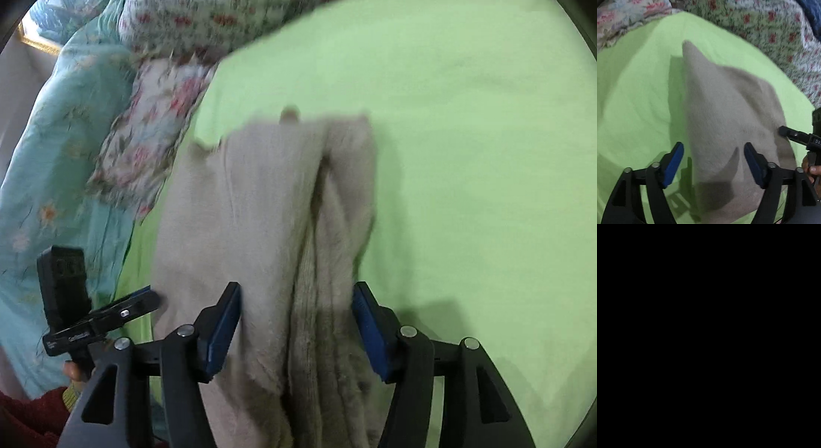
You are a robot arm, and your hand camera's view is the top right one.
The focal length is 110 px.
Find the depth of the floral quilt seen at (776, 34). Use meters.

0.308

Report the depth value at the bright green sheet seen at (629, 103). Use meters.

0.132

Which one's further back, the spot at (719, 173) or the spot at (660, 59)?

spot at (660, 59)

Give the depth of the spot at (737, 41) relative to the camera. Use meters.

0.322

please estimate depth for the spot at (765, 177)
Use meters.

0.059

